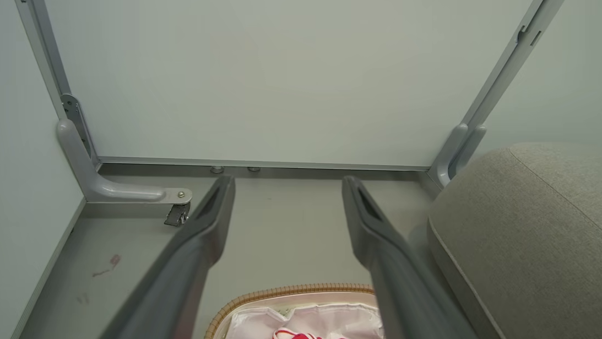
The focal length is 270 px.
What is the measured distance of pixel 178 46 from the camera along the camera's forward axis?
49.5cm

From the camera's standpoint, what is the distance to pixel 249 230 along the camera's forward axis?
2.112 feet

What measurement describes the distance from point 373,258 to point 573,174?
1.771 feet

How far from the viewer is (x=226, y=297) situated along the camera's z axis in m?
0.510

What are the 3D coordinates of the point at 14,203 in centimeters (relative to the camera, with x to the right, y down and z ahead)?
(-39.1, 4.7, 32.3)

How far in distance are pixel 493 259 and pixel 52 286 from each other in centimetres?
79.6

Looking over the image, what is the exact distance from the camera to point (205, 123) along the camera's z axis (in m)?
0.615

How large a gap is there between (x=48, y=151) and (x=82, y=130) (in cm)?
17.6

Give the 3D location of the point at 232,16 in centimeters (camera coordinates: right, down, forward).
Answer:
(-12.6, -28.5, 48.5)

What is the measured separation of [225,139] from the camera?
65.5 cm

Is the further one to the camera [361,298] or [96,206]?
[96,206]

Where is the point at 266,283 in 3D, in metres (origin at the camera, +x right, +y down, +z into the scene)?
(-0.069, 0.236, 0.553)

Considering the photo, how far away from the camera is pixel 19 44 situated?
31.6 cm

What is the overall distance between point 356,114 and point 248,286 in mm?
477

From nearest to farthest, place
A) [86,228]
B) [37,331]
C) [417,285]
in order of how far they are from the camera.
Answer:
[417,285] → [37,331] → [86,228]

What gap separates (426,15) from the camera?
56.6 cm

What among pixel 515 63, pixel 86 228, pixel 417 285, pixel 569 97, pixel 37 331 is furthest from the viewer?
pixel 569 97

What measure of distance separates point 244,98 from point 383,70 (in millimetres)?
324

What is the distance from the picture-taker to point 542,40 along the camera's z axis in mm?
661

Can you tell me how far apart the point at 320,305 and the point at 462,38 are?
642mm

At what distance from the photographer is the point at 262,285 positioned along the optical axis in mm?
547

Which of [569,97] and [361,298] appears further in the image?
[569,97]

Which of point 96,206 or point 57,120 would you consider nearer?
point 57,120
